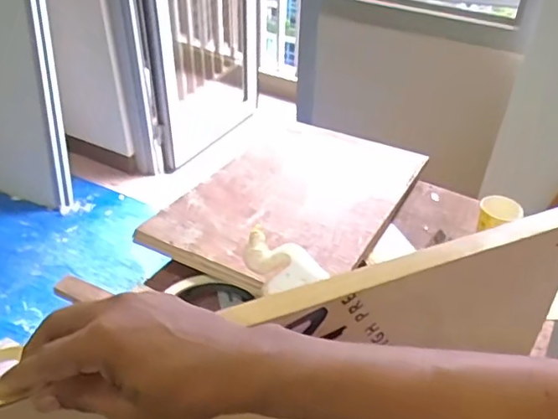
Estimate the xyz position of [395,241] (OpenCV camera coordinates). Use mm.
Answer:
(220, 61, 1005)

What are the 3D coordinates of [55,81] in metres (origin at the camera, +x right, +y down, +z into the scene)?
(-0.858, -0.491, 2.054)

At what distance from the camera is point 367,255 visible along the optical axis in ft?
3.116

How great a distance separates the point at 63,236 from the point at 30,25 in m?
0.808

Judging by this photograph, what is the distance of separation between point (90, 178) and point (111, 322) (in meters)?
2.343

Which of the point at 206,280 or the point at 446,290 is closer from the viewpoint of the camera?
the point at 446,290

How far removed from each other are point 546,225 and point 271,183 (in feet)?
2.199

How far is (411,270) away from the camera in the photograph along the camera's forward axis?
16.93 inches

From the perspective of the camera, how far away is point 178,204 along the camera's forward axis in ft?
3.255

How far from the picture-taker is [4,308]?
1865mm

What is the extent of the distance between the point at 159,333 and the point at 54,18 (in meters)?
1.992

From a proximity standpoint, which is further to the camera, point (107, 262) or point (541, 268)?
point (107, 262)

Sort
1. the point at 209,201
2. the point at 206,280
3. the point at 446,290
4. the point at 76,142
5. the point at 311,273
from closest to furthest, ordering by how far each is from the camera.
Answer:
the point at 446,290 < the point at 311,273 < the point at 206,280 < the point at 209,201 < the point at 76,142

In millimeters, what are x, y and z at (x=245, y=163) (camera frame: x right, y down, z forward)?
(-72, -97, 1131)

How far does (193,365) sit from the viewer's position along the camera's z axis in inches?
11.98

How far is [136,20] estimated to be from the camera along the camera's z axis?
7.129 ft

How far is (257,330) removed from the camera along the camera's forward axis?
337 mm

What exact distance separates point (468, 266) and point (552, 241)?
0.096 metres

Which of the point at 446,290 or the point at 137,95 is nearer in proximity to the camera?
the point at 446,290

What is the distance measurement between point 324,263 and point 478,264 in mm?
445

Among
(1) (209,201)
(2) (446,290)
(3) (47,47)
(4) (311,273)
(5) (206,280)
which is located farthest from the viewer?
(3) (47,47)

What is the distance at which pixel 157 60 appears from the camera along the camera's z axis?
7.505 ft

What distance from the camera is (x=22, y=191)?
2.308m
